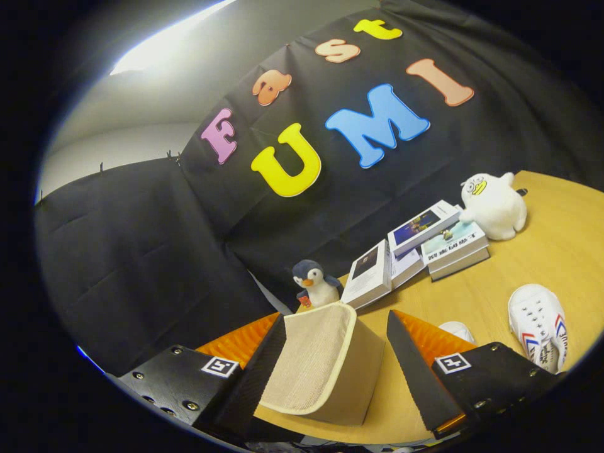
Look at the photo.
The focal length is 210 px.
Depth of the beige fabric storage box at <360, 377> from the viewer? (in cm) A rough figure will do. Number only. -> 24
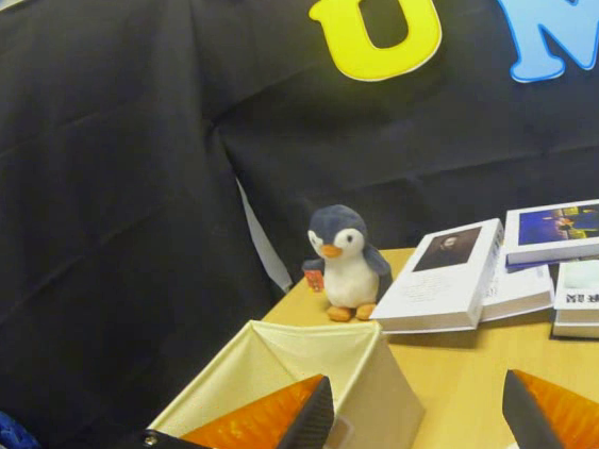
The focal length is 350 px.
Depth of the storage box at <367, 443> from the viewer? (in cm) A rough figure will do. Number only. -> 25
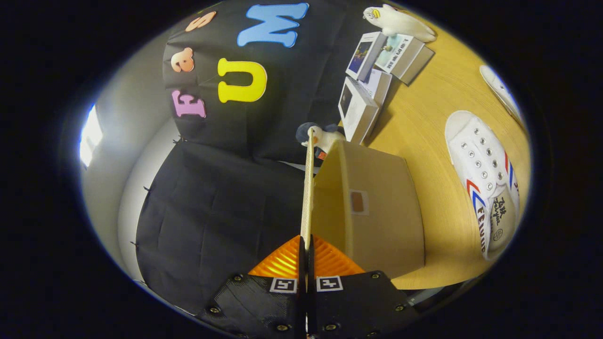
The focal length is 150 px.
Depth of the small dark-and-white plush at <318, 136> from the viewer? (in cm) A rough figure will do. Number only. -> 54
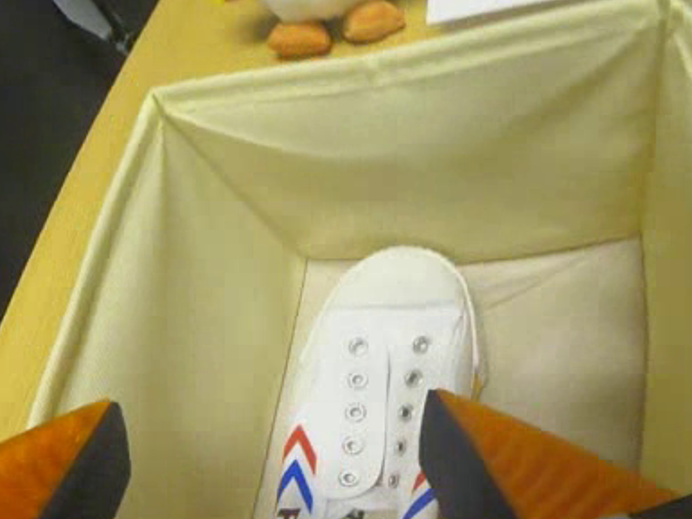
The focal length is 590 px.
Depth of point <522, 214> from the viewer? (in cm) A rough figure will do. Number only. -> 27
